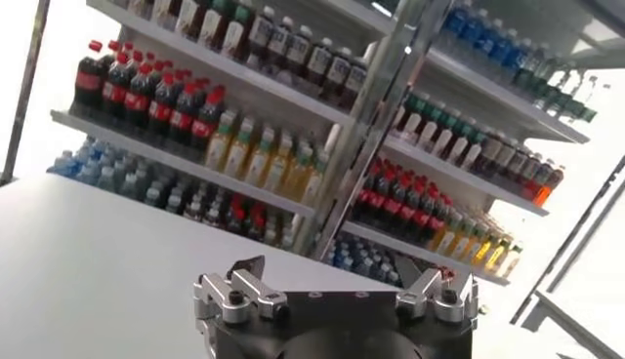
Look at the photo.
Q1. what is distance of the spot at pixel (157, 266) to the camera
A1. 44.5 cm

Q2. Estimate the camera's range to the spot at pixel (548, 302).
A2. 124.2 cm

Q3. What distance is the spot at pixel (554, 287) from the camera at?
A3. 230.3 cm

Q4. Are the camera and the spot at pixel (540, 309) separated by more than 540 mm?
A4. yes

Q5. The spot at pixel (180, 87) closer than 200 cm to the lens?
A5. yes

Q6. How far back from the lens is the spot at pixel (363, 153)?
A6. 104.6 cm

